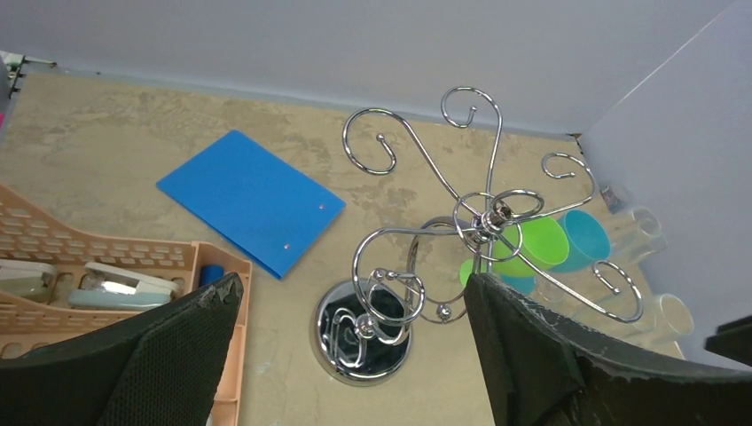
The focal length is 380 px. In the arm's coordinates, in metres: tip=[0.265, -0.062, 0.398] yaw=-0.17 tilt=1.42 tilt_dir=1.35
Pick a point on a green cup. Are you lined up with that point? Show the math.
Green cup: pixel (544, 250)
Spot straight below the gripper: (264, 405)
Error right in the picture ~ 0.328 m
Error up in the picture ~ 0.188 m
Picture right, in the arm's axes = (cos(yaw), sin(yaw)) = (cos(-0.17), sin(-0.17)) = (0.986, -0.169)
Picture up, in the arm's axes = (-sin(yaw), cos(yaw)) = (0.169, 0.986)
Move = error right * picture right + error up * picture up = 0.328 * (0.986, -0.169) + 0.188 * (0.169, 0.986) = (0.355, 0.130) m
New position = tip + move = (0.265, -0.062) + (0.355, 0.130) = (0.620, 0.068) m
Length of the move = sqrt(0.355**2 + 0.130**2) = 0.378 m
Lined up (within 0.02 m)? 0.378 >= 0.02, so no
